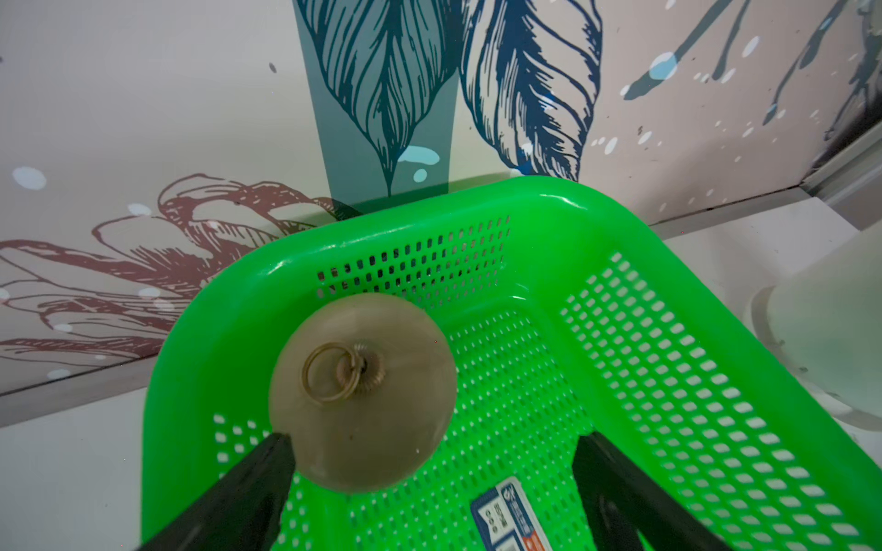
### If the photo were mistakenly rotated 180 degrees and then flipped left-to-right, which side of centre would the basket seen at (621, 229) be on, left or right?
Right.

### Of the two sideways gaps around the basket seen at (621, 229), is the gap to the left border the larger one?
Yes.

